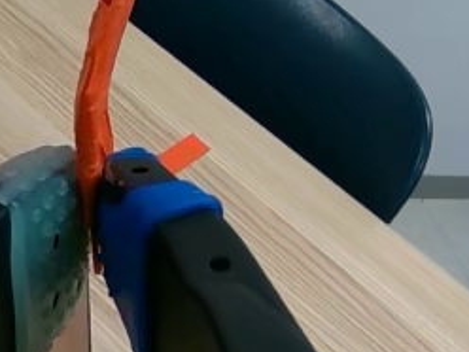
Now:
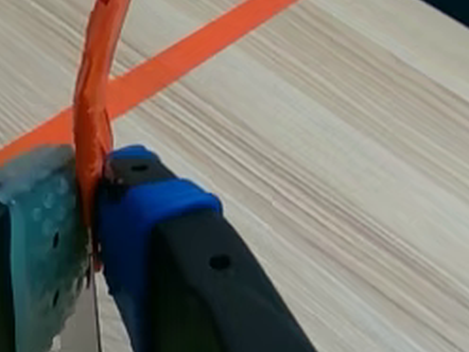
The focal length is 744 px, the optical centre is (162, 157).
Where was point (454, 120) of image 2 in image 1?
[317, 275]
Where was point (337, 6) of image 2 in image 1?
[232, 164]
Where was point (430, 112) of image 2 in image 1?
[298, 268]
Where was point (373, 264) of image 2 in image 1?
out of view
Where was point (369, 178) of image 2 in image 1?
hidden
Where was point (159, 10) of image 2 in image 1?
hidden
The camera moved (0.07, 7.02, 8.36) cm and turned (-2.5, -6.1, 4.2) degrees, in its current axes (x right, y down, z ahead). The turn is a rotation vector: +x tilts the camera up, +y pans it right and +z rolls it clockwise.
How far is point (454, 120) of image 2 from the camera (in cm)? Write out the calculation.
Same point in image 1: (317, 275)
Lens distortion: small
With the camera's turn undone = (317, 275) rotated by (2.5, 6.1, -4.2) degrees = (408, 230)
Parallax in y = 230 - 120 = 110 px
Pixels from centre = 230 - 157 = 73 px
Depth = (focal length × move down - pixels from centre × move ahead) / parallax = (744 × 7.02 - 73 × 8.36) / 110 = (5222.88 - 610.28) / 110 = 4612.6 / 110 = 41.9 cm
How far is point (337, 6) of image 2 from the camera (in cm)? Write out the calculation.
Same point in image 1: (232, 164)
Lens distortion: small
With the camera's turn undone = (232, 164) rotated by (2.5, 6.1, -4.2) degrees = (312, 123)
Parallax in y = 123 - 6 = 117 px
Pixels from centre = 123 - 157 = -34 px
Depth = (focal length × move down - pixels from centre × move ahead) / parallax = (744 × 7.02 - (-34) × 8.36) / 117 = (5222.88 - (-284.24)) / 117 = 5507.12 / 117 = 47.1 cm
